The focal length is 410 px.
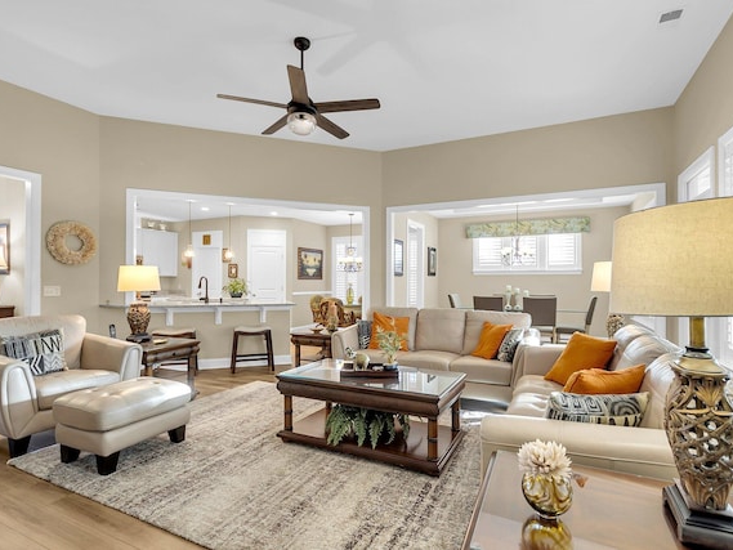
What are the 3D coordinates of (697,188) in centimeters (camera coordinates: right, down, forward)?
(305, -80, 374)

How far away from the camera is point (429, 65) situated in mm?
3489

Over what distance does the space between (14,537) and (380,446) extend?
1973mm

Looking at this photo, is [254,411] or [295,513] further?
[254,411]

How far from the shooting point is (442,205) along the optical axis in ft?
18.1

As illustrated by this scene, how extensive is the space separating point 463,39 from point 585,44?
976 millimetres

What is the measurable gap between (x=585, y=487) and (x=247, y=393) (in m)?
3.61

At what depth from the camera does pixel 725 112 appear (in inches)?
113

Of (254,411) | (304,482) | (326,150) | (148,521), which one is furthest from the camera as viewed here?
(326,150)

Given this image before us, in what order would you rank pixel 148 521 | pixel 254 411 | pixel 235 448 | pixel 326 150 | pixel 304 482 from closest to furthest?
1. pixel 148 521
2. pixel 304 482
3. pixel 235 448
4. pixel 254 411
5. pixel 326 150

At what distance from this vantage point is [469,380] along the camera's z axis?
3832 mm

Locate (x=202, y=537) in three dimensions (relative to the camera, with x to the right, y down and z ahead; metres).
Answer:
(-0.78, 1.26, 1.95)

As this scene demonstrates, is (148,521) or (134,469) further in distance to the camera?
(134,469)

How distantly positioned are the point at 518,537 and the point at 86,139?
18.0 feet

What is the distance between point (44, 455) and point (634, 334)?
416cm

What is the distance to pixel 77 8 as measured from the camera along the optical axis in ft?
9.15

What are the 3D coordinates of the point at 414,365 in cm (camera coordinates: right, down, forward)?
(48, 90, 407)

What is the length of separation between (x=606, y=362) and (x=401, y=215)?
15.3ft

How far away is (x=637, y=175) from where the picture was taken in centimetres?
447

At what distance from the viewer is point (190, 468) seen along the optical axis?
104 inches

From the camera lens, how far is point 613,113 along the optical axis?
452cm

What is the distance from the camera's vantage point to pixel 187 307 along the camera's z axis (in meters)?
5.28
